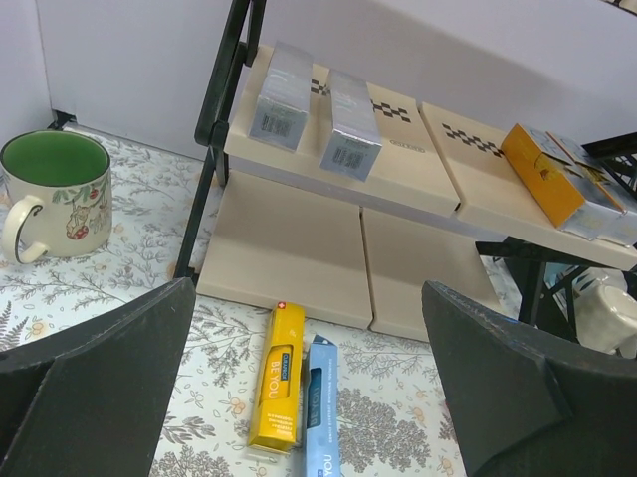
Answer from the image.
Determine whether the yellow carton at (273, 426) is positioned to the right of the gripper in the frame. nope
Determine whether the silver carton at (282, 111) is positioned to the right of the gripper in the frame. nope
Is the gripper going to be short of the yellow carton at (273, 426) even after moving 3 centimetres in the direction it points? nope
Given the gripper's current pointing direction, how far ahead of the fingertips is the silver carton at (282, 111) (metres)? 0.199
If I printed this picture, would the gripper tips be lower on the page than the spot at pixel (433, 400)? nope
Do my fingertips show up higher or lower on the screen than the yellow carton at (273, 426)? higher
